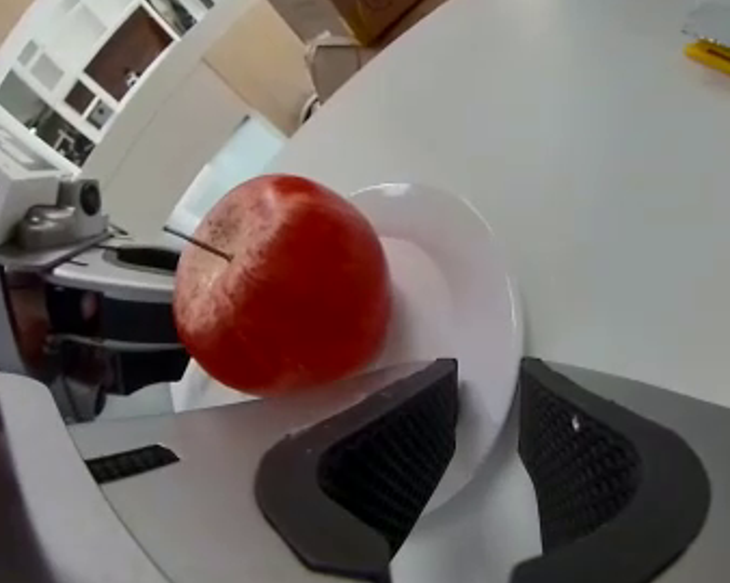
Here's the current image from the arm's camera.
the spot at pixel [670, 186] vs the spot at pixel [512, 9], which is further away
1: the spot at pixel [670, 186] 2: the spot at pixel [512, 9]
2
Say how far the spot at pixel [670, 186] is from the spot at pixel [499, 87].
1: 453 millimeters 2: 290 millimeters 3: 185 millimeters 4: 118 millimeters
4
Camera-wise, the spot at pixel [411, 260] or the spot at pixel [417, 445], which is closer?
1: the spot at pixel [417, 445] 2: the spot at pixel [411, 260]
1
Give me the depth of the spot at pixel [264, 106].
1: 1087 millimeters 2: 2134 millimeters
1
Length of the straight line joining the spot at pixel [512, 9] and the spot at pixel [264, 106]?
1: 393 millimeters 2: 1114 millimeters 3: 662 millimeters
2
